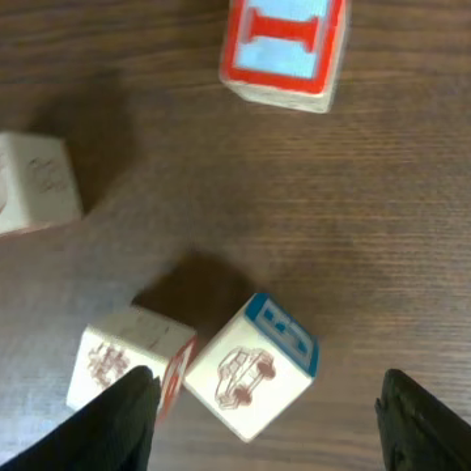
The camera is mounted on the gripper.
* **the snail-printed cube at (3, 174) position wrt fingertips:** left: 84 mm, then up: 33 mm, then forward: 57 mm
